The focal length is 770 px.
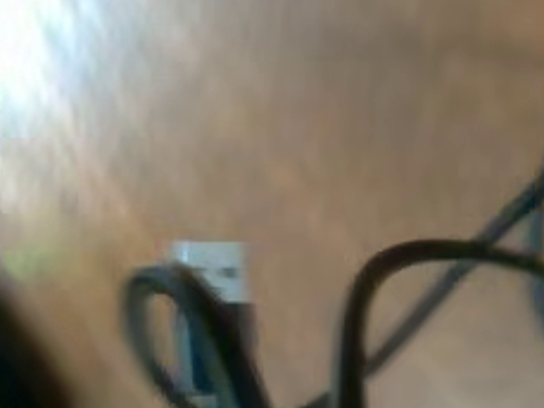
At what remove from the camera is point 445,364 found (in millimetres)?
262

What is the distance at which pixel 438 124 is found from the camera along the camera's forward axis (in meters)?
0.25

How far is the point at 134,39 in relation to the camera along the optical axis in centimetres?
29.3

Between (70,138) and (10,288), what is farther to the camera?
(10,288)

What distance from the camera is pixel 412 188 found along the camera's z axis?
25.9 cm

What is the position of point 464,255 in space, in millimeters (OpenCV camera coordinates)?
(64, 17, 254)

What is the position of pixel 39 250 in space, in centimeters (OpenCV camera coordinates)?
(-9.6, 2.0, 32.4)

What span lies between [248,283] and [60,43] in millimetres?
118

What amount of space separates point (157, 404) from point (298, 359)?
6.7 cm

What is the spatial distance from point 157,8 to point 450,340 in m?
0.16

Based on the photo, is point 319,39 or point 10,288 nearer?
point 319,39

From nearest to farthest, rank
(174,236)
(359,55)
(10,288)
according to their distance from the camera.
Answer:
(359,55) < (174,236) < (10,288)

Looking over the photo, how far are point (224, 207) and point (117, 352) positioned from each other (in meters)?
0.08

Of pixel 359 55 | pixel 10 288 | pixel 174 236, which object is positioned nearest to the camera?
pixel 359 55

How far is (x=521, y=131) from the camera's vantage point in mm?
243

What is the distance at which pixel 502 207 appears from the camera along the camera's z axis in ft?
0.81

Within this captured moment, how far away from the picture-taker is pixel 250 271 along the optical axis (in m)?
0.29

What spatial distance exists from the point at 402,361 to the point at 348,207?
58mm

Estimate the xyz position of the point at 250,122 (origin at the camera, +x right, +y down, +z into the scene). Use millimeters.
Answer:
(-7, -29, 279)

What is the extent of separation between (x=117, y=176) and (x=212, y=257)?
0.164 ft

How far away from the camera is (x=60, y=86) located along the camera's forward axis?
1.013ft

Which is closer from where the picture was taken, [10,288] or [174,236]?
[174,236]

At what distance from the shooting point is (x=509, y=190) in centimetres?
24.6
